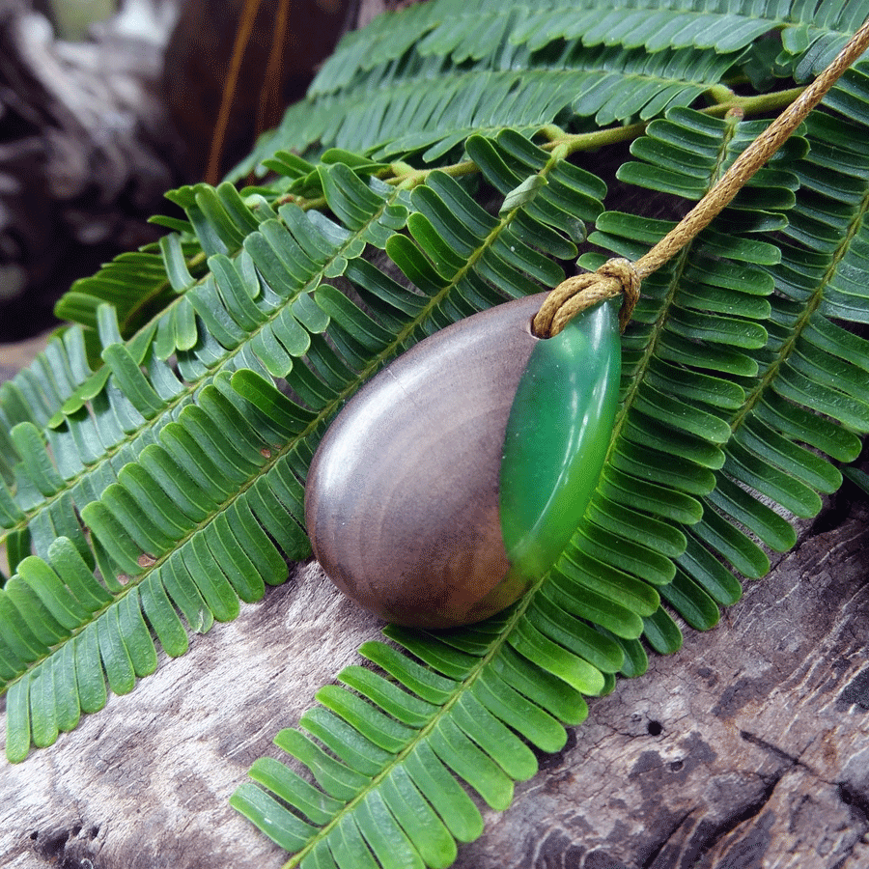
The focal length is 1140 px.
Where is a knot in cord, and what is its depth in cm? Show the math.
Location: (588, 296)
Edges: (531, 324), (638, 274)
Size in the image = √((638 − 531)² + (324 − 274)²) = 118 px
Actual size ≈ 1.3 cm
Depth = focal length × actual size / size in the image = 1140 × 1.3 / 118 = 12.6 cm
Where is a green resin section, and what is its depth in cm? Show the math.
Location: (558, 437)
Edges: (519, 576), (595, 306)
Size in the image = √((595 − 519)² + (576 − 306)²) = 280 px
Actual size ≈ 3.0 cm
Depth = focal length × actual size / size in the image = 1140 × 3.0 / 280 = 12.2 cm
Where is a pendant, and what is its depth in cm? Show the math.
Location: (464, 464)
Edges: (349, 595), (615, 302)
Size in the image = √((615 − 349)² + (595 − 302)²) = 396 px
Actual size ≈ 4.2 cm
Depth = focal length × actual size / size in the image = 1140 × 4.2 / 396 = 12.1 cm
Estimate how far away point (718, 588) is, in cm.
12.4
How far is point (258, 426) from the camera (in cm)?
13.4
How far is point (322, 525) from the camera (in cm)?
12.4
